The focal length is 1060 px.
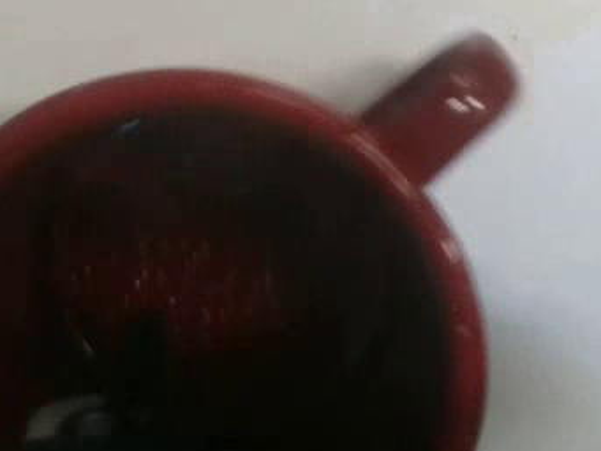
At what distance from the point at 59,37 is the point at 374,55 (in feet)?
0.255

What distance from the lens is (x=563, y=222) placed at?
26.8 centimetres

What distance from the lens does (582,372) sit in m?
0.274

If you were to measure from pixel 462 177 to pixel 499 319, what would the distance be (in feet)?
0.120

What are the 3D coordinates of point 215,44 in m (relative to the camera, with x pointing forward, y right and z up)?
(0.258, -0.021, 0.044)

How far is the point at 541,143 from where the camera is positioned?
265mm

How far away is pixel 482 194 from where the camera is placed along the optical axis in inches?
10.48

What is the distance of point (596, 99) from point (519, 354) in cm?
6.5

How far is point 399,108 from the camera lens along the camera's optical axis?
241 mm

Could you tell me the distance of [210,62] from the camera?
259 millimetres

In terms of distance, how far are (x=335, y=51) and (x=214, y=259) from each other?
6.1 centimetres

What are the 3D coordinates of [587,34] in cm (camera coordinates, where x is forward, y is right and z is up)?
(26.1, 6.8, 4.6)

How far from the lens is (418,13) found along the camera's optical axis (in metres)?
0.259

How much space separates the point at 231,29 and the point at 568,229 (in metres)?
0.095

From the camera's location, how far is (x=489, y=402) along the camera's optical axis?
0.274 m

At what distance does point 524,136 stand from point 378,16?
0.046 m

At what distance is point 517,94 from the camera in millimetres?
256

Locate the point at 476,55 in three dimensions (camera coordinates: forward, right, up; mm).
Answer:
(248, 40, 39)
